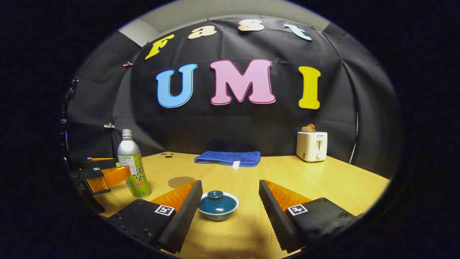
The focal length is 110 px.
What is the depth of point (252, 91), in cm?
61.7
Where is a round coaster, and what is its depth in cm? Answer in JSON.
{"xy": [181, 181], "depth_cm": 34.1}
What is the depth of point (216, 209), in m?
0.14
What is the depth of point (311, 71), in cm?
49.7
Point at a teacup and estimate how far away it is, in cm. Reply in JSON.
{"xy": [219, 205], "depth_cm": 14.1}
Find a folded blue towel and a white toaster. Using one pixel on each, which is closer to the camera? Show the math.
Folded blue towel: at (228, 158), depth: about 61.9 cm
White toaster: at (312, 145), depth: about 46.4 cm
Comparison: 46.4 < 61.9
Answer: white toaster
